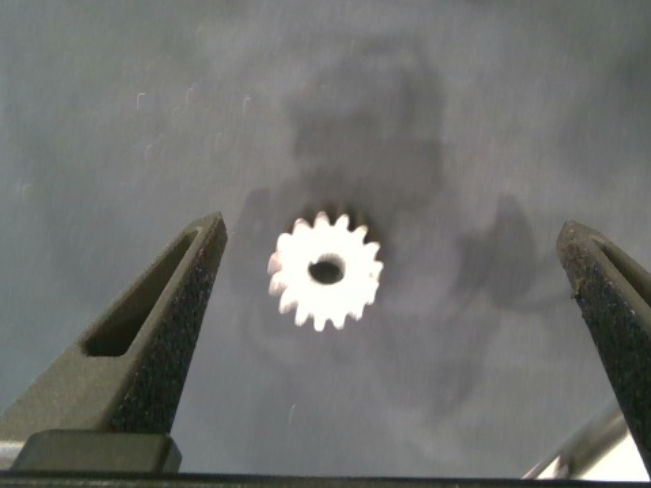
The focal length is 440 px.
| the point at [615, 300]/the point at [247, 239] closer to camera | the point at [615, 300] |
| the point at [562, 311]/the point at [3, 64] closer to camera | the point at [3, 64] |
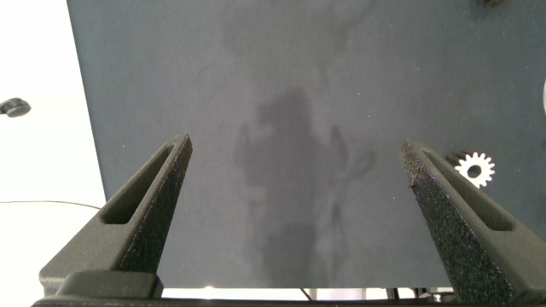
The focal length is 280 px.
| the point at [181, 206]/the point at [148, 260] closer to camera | the point at [148, 260] |
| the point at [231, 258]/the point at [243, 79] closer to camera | the point at [243, 79] |
